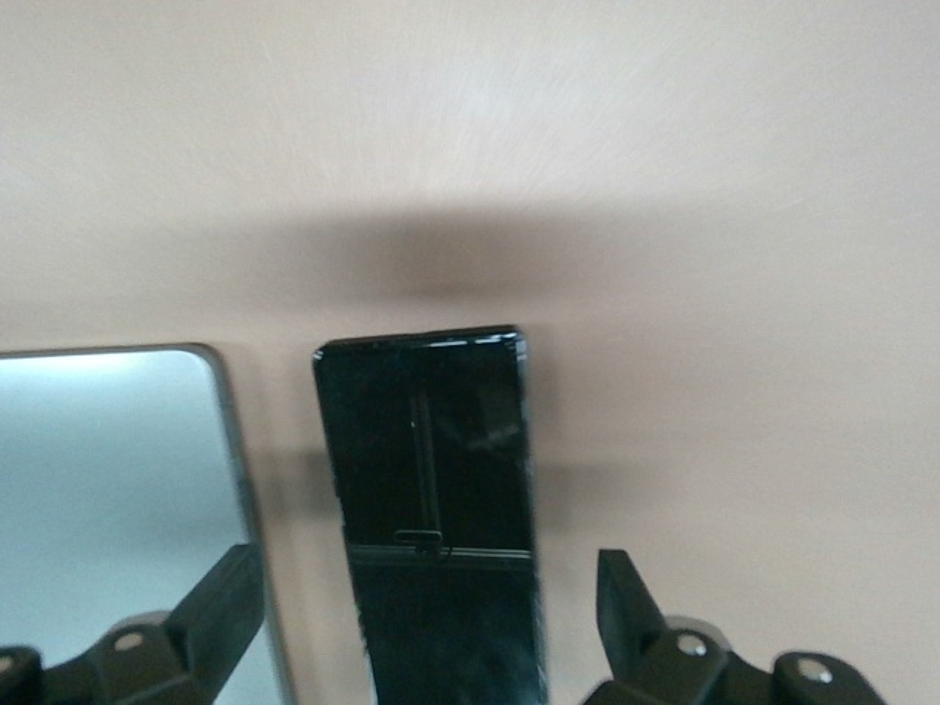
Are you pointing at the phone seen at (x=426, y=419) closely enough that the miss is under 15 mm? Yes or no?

No.

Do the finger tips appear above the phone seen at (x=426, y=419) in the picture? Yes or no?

No.

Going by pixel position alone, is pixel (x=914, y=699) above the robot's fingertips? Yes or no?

No.

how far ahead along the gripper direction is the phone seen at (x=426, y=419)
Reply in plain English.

21 mm along the approach axis.

